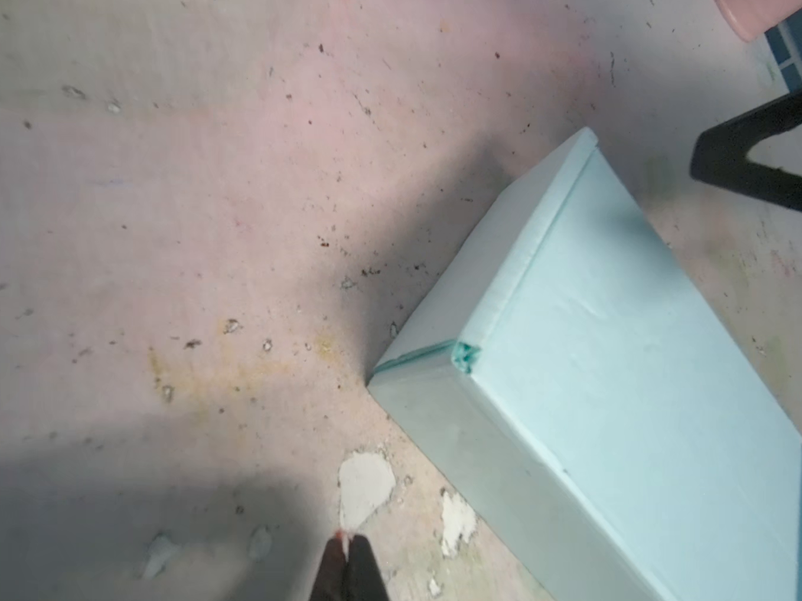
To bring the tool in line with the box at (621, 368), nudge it right.
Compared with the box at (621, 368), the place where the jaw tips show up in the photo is lower.
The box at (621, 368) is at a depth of 11 centimetres.
